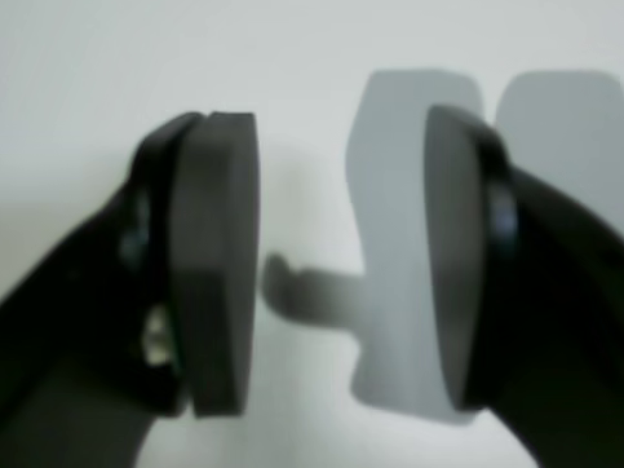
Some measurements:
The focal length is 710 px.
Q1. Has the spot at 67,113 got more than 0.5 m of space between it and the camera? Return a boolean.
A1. False

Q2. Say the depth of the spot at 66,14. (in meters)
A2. 0.190 m.

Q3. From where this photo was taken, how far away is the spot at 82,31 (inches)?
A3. 7.4 in.

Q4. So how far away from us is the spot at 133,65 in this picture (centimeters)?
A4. 18.3 cm.

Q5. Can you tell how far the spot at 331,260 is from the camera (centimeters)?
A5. 16.2 cm.

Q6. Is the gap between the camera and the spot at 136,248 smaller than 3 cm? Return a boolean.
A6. False

